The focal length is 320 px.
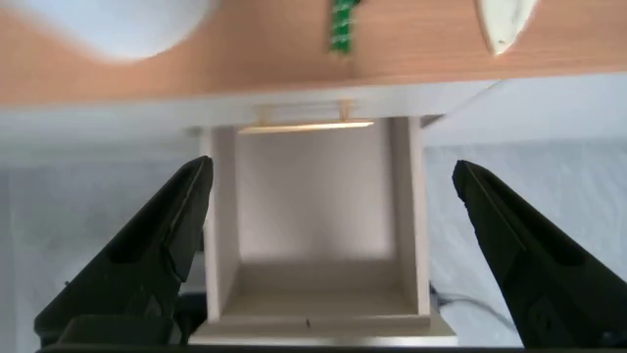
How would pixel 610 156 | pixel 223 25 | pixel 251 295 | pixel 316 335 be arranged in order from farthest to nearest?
pixel 610 156, pixel 251 295, pixel 316 335, pixel 223 25

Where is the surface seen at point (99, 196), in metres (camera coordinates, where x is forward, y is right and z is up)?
(1.042, -0.701, -0.067)

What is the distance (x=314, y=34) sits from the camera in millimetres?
253

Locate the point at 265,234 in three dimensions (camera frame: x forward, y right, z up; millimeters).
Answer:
(649, -97, -119)

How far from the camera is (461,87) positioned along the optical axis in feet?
1.01

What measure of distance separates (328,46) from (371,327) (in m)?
0.42

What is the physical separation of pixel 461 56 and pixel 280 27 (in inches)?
5.65

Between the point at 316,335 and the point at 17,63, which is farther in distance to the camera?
the point at 316,335

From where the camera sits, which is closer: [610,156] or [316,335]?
[316,335]

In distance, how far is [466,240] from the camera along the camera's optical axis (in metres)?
0.99

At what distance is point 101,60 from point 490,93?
39.5 centimetres

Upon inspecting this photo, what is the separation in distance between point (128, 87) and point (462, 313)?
1.10 meters

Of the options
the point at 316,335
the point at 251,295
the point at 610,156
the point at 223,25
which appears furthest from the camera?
the point at 610,156

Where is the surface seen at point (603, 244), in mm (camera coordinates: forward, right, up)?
(976, 895, -210)

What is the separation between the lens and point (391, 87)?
0.26 metres

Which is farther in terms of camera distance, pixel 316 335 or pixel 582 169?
pixel 582 169

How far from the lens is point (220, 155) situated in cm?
59.0

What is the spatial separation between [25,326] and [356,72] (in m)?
1.43

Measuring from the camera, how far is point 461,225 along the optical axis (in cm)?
98.8

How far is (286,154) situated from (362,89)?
1.285 ft

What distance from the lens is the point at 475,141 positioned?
88.6cm

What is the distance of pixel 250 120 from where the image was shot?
37.4cm

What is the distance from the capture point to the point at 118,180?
1.04 metres
